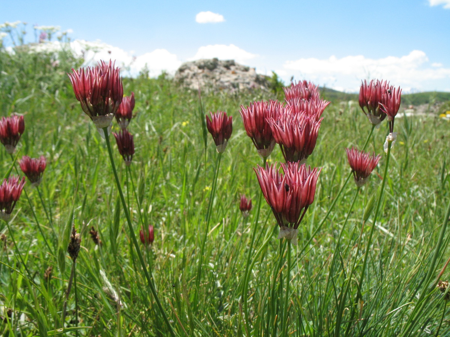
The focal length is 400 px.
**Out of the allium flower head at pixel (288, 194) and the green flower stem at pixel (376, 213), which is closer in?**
The allium flower head

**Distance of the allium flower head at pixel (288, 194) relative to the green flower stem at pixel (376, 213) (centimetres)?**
About 8.5 cm

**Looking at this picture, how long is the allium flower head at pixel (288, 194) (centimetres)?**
About 3.9 cm

